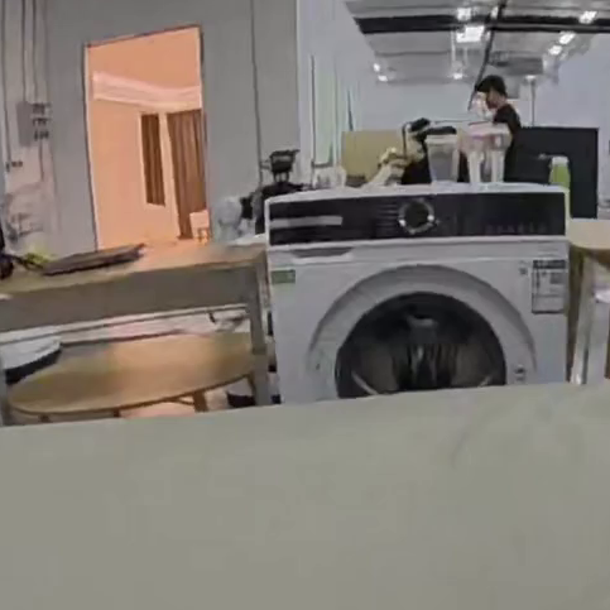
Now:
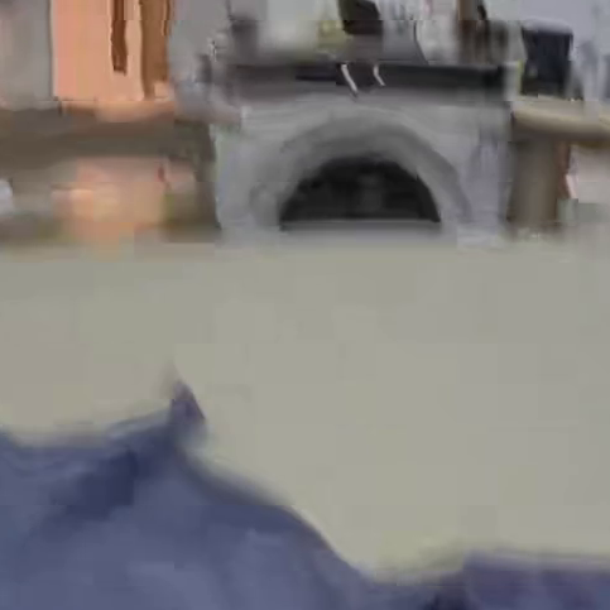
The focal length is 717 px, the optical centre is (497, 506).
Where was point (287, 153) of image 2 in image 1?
[342, 301]
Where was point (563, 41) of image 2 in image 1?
[589, 138]
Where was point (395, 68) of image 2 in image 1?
[445, 203]
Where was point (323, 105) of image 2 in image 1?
[376, 250]
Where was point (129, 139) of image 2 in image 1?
[176, 286]
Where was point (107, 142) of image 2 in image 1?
[153, 288]
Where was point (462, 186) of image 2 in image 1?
[524, 319]
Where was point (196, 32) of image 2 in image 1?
[231, 166]
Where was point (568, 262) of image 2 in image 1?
out of view
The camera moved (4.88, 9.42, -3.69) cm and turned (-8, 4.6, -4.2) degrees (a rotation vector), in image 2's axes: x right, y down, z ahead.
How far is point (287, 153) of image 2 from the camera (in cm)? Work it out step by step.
Same point in image 1: (342, 301)
Lens distortion: too large to triangulate
Depth by eye ≈ 127.3 cm
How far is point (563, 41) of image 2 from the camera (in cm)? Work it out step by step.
Same point in image 1: (589, 138)
Lens distortion: too large to triangulate
Depth by eye ≈ 651.2 cm
